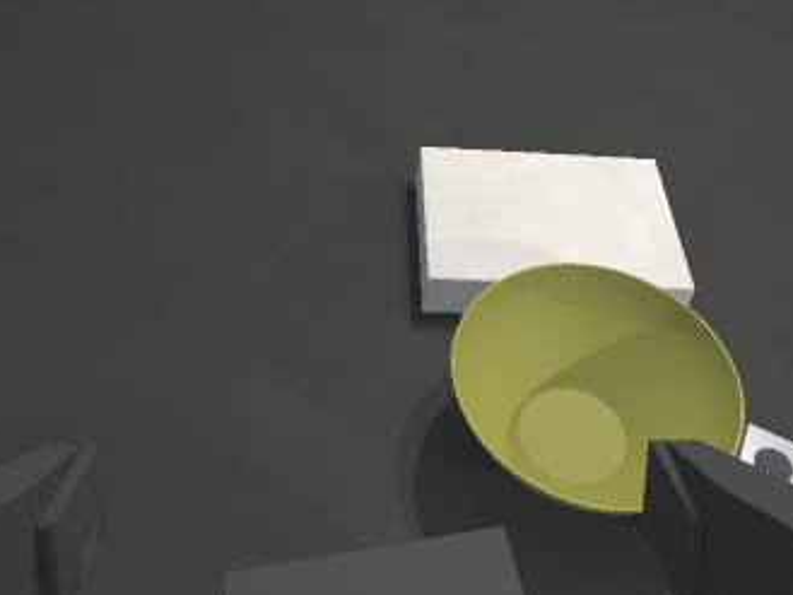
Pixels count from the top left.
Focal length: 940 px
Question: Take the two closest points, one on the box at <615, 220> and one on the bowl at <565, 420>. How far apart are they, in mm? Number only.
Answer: 21

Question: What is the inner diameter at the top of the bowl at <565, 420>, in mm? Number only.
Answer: 148

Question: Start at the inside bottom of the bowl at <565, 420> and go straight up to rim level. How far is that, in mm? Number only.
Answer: 58

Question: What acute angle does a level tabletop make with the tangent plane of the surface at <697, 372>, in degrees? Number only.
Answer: 57

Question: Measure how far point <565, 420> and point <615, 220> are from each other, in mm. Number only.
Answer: 142

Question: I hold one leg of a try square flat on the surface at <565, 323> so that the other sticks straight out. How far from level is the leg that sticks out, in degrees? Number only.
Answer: 39

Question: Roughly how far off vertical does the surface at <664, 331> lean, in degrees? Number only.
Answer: 32

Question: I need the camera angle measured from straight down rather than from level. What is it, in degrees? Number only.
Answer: 40

